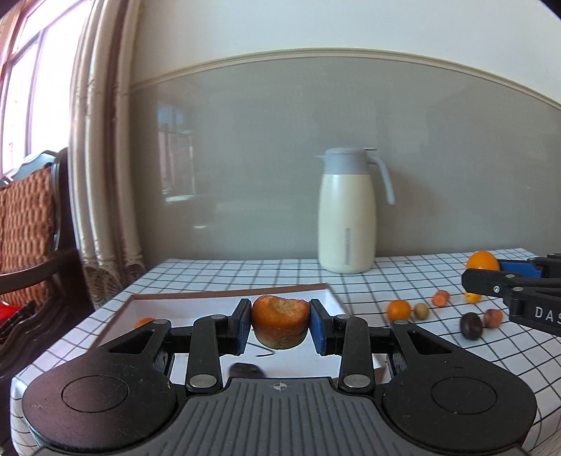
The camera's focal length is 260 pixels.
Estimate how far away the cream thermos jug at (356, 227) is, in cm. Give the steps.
Physical size: about 26.8 cm
Opposite edges: (355, 147), (357, 273)
Size in pixels = sqrt((357 - 355)^2 + (273 - 147)^2) = 126 px
Distance from the camera = focal length * physical size / size in pixels = 260 * 26.8 / 126 = 55.3 cm
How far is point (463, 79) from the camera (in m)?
0.517
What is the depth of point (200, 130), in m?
0.645
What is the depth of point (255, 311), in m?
0.133
